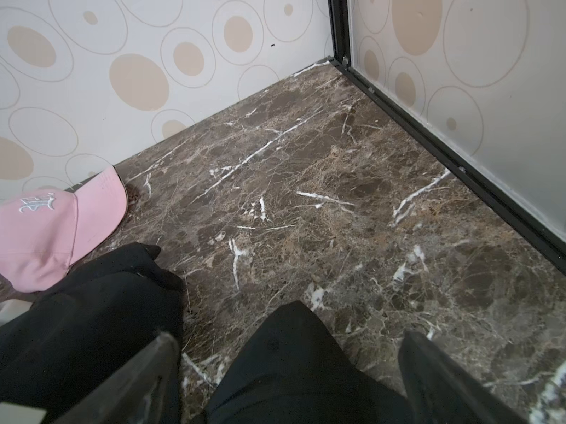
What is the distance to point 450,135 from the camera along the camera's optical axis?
35.5cm

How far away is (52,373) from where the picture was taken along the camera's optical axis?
0.20 metres

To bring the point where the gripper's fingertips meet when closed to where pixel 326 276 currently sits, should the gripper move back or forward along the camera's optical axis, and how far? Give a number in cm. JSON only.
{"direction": "forward", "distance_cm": 16.8}

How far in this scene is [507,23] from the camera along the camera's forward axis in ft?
0.75

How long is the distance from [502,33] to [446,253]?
8.66 inches

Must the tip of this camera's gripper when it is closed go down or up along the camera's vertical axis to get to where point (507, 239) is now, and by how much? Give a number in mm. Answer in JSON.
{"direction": "up", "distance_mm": 25}

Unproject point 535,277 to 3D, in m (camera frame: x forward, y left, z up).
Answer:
(0.204, -0.224, -0.055)

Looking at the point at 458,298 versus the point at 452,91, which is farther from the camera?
the point at 452,91

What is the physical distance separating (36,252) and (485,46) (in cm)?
65.4

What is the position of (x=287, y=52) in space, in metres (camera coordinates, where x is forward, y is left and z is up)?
(0.531, -0.010, 0.335)

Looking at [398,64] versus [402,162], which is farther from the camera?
[398,64]

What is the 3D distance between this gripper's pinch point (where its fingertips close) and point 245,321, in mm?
187

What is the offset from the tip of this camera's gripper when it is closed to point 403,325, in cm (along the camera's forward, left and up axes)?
(12.2, -10.8, -4.8)

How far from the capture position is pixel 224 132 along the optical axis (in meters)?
0.48

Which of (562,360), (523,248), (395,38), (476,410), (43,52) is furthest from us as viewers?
(43,52)

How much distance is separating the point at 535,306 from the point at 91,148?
0.78 meters

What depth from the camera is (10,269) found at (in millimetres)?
370

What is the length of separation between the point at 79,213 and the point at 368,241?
1.536 feet

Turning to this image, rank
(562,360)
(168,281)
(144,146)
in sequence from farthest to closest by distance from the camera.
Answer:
1. (144,146)
2. (168,281)
3. (562,360)

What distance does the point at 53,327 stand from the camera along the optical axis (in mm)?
216

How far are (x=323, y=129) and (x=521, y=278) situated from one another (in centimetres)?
30.2

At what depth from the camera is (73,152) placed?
0.55 m

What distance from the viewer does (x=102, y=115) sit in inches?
20.46

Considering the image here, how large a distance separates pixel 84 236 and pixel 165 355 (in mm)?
429

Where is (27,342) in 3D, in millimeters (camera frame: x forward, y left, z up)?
(210, 218, -104)

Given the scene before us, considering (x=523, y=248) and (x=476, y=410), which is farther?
(x=523, y=248)

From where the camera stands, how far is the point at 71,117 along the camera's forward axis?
50.8 cm
